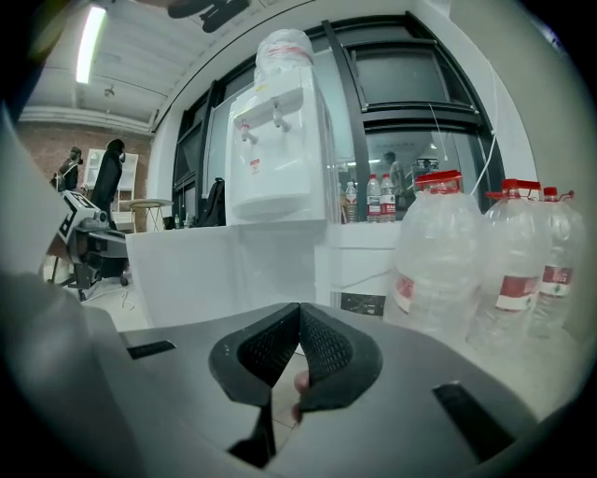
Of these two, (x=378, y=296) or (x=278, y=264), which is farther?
(x=378, y=296)

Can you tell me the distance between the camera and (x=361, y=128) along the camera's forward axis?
0.682 m

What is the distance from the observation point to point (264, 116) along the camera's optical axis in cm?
33.7

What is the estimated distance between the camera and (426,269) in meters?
0.246

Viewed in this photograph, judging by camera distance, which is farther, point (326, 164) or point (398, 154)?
point (398, 154)

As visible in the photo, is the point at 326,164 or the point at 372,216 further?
the point at 372,216

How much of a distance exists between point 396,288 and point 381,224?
262 mm

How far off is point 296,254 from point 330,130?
43.6cm

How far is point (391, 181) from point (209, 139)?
2007 mm

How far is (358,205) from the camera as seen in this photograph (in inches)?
29.21

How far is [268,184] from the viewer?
1.181ft

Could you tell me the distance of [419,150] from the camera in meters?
0.677

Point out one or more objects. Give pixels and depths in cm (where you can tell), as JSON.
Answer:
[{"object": "small red sticker", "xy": [254, 167], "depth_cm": 37.6}, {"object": "water dispenser", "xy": [275, 150]}]

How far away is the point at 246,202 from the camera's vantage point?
316 millimetres

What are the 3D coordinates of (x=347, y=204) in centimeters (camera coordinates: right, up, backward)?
(26.1, 16.3, -73.7)

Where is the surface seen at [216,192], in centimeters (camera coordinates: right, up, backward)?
(-73.6, 37.6, -112.7)

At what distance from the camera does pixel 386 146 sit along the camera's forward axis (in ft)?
2.460

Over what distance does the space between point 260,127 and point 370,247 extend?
56.3 cm
